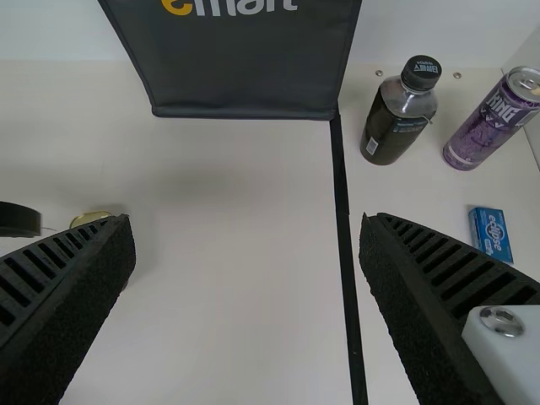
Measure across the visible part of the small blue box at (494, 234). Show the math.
Physical size ≈ 4.6 cm
Endpoints: (473, 239), (507, 232)
Size in the image = √((507 − 473)² + (239 − 232)²) = 35 px
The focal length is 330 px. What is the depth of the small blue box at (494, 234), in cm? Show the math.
Distance from the camera = focal length × physical size / size in the image = 330 × 4.6 / 35 = 43.4 cm
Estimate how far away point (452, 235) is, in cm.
46.3
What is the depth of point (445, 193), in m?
0.490
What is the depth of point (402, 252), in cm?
9.0
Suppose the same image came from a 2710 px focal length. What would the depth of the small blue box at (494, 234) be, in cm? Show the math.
Distance from the camera = focal length × physical size / size in the image = 2710 × 4.6 / 35 = 356.2 cm
